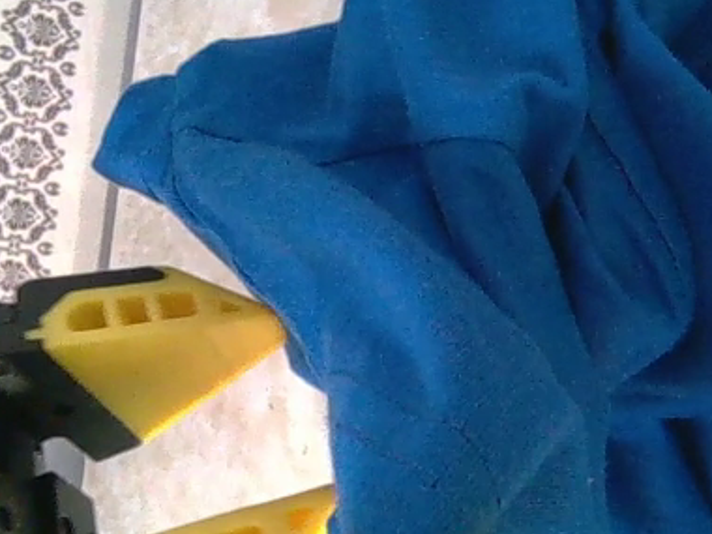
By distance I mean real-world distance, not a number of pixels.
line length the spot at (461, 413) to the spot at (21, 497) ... 147 millimetres
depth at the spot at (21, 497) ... 186 millimetres
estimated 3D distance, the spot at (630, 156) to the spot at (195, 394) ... 144 millimetres
